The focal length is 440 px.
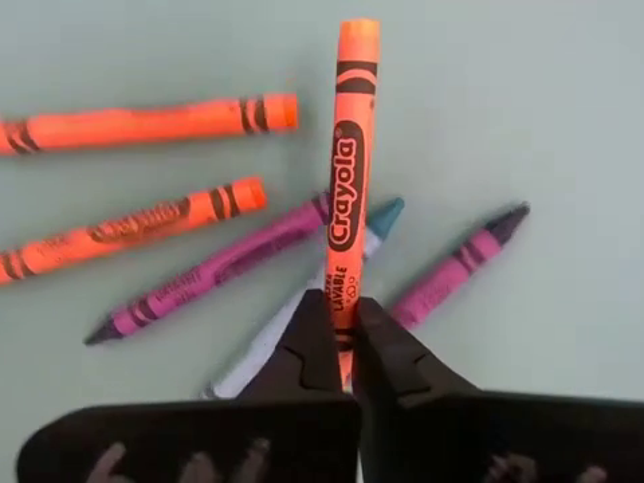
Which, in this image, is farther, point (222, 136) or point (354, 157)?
point (222, 136)

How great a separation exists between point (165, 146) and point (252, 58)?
0.107 feet

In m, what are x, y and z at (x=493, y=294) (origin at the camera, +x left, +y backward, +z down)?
(-0.049, -0.129, 0.015)

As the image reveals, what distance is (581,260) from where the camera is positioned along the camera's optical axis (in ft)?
0.423

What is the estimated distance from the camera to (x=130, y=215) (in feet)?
0.374

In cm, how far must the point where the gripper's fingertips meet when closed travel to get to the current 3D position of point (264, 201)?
3.6

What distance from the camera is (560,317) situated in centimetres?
13.2

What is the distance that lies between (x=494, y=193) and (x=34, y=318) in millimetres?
135

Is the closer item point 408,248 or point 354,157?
point 354,157

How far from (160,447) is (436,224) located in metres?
0.101

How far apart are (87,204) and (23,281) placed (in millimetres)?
30

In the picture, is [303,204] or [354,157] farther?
[303,204]

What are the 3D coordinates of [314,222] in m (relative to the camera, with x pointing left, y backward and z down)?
(0.002, -0.118, -0.005)

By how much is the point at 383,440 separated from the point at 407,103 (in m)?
0.081

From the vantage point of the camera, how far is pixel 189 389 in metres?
0.129

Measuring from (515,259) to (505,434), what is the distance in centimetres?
9.5

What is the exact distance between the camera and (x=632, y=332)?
136 mm

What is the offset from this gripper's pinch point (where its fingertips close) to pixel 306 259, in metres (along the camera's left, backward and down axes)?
(0.010, -0.016, -0.014)

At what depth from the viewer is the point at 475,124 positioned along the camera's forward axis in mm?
117

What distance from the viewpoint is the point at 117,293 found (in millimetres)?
122

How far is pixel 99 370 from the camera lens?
12.6cm

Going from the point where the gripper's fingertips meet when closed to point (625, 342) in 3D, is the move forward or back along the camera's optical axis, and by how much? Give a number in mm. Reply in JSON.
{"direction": "forward", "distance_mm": 27}

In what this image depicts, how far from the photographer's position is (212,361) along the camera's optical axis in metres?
0.128

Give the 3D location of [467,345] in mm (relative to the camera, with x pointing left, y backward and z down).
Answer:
(-43, -131, 31)

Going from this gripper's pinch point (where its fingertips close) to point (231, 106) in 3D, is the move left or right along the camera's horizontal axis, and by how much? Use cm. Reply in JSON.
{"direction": "left", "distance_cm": 2.8}
